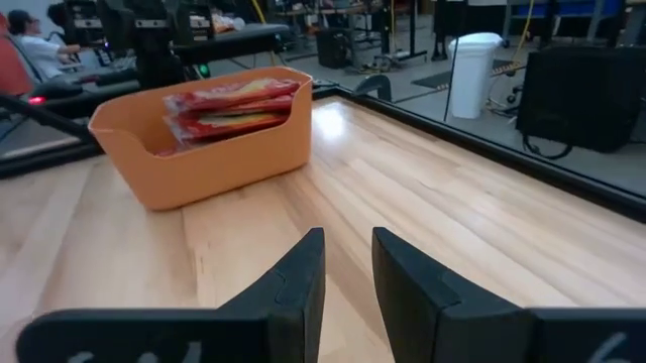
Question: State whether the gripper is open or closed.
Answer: Slightly open

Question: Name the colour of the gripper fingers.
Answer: Black

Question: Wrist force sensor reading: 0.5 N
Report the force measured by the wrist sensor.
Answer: The wrist force sensor reads 0.5 N.

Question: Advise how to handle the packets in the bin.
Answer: Grip one packet gently by its edge and lift it slowly so the wrapper doesn't tear.

Question: What distance separates the basket @ (202,151) from the camera in cm?
Answer: 38.6

Question: What's the camera depth reading for the bags @ (232,106) in cm?
Answer: 42.6

